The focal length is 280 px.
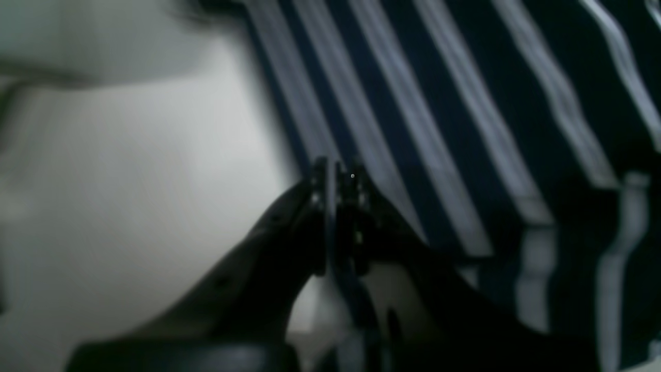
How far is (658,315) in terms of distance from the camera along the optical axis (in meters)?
0.12

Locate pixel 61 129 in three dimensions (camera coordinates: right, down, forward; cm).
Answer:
(-23.8, -5.1, 23.9)

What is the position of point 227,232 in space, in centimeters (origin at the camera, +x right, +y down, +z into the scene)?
(-7.1, 2.8, 18.4)

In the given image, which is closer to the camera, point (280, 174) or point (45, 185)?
point (280, 174)

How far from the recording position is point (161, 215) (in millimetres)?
203

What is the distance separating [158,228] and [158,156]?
52 mm

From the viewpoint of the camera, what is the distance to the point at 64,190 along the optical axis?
0.24m

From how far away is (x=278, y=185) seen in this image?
0.561 ft

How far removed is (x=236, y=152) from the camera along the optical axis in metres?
0.18

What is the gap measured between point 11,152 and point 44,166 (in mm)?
61

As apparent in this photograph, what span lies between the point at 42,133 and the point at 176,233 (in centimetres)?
18.0

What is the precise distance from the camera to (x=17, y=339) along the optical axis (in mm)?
282

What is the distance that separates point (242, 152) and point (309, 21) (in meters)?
0.09

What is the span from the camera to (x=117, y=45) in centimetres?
21.3

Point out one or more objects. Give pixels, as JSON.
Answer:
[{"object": "t-shirt", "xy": [439, 103]}]

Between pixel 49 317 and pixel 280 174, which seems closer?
pixel 280 174

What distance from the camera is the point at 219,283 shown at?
62 mm
